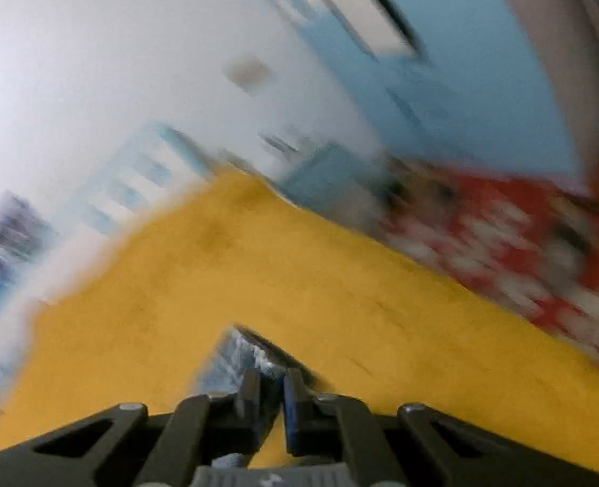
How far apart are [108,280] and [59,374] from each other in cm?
41.9

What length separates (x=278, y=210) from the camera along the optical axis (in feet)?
3.43

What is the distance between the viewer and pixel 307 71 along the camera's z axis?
76.65 inches

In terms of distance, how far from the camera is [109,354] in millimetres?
1073

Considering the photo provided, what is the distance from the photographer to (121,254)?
4.865ft

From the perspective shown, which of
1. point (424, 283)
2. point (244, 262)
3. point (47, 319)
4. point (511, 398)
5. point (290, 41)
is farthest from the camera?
point (290, 41)

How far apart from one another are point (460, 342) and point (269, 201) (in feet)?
2.82

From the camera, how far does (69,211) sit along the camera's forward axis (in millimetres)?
1788

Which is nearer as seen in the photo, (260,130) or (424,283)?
(424,283)

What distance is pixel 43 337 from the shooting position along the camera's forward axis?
1.42 m

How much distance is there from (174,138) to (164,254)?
785mm

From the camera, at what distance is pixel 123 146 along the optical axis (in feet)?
5.87

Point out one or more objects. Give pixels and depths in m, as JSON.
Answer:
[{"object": "pale wall", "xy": [9, 56], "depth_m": 1.463}, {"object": "yellow bedspread", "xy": [223, 271], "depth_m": 0.960}]

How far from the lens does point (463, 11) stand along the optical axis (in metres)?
0.90

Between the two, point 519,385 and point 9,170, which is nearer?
point 519,385

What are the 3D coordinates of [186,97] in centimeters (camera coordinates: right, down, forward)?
(-54.3, -72.9, 181.1)

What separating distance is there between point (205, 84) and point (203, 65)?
104 mm

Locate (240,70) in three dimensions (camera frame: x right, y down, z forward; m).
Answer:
(-0.284, -0.870, 1.850)
